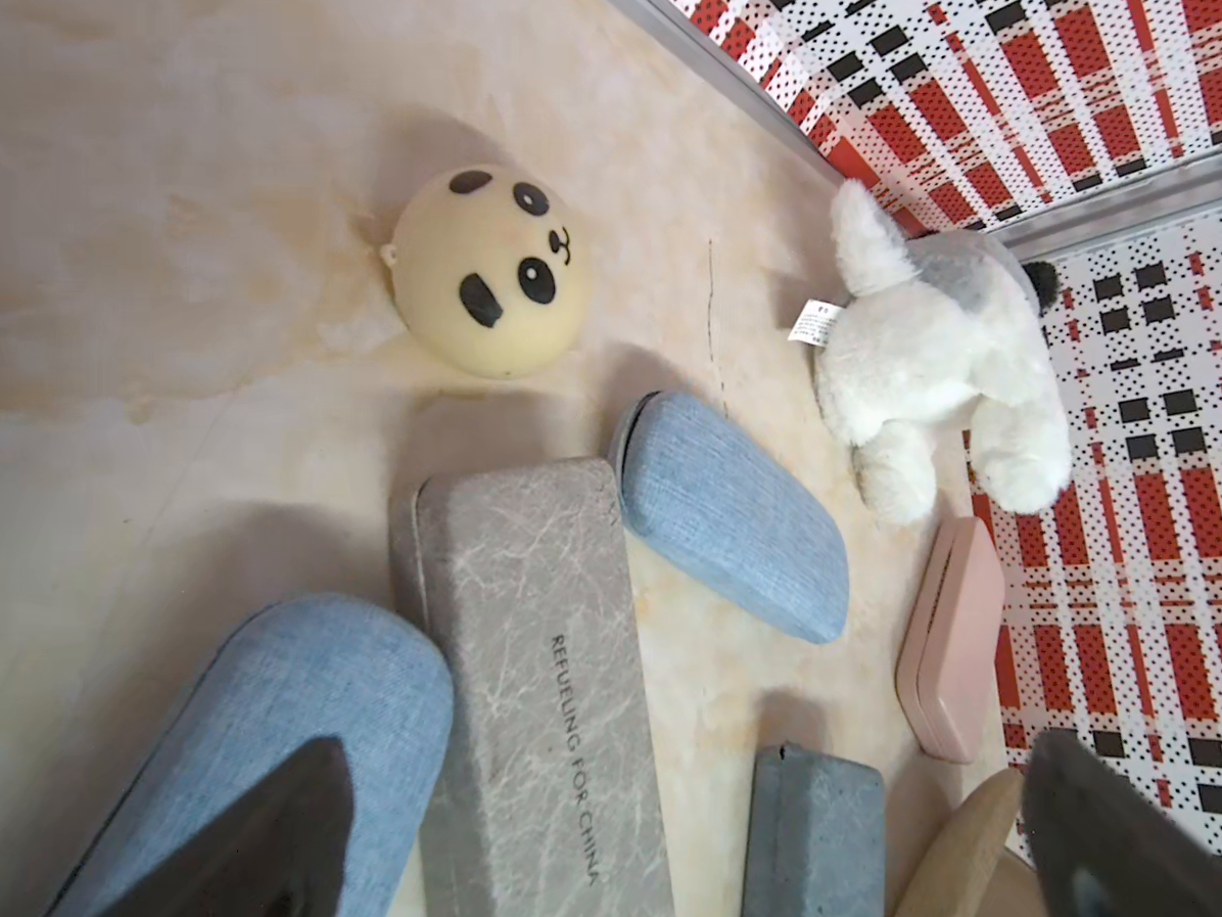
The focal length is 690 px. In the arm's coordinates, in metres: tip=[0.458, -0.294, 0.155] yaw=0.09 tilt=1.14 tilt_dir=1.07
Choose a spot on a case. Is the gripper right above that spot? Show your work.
Case: pixel (961, 880)
Where the gripper would land: (275, 730)
Offset right in the image ≈ 0.336 m
Offset up in the image ≈ -0.080 m
Image right, in the arm's axes = (cos(yaw), sin(yaw)) = (cos(0.09), sin(0.09)) = (0.996, 0.090)
Image up, in the arm's axes = (-sin(yaw), cos(yaw)) = (-0.090, 0.996)
Move = offset right × image right + offset up × image up = 0.336 × (0.996, 0.090) + (-0.080) × (-0.090, 0.996) = (0.342, -0.049) m
Target = tip + move = (0.458, -0.294) + (0.342, -0.049) = (0.800, -0.343) m
Distance to move = √(0.342² + (-0.049)²) = 0.345 m
Lined up (within 0.02 m)? 0.345 ≥ 0.02, so no
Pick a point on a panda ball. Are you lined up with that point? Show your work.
Panda ball: pixel (486, 267)
Where the gripper would land: (275, 730)
Offset right in the image ≈ 0.019 m
Offset up in the image ≈ 0.121 m
Image right, in the arm's axes = (cos(yaw), sin(yaw)) = (cos(0.09), sin(0.09)) = (0.996, 0.090)
Image up, in the arm's axes = (-sin(yaw), cos(yaw)) = (-0.090, 0.996)
Move = offset right × image right + offset up × image up = 0.019 × (0.996, 0.090) + 0.121 × (-0.090, 0.996) = (0.008, 0.122) m
Target = tip + move = (0.458, -0.294) + (0.008, 0.122) = (0.466, -0.172) m
Distance to move = √(0.008² + 0.122²) = 0.122 m
Lined up (within 0.02 m)? 0.122 ≥ 0.02, so no
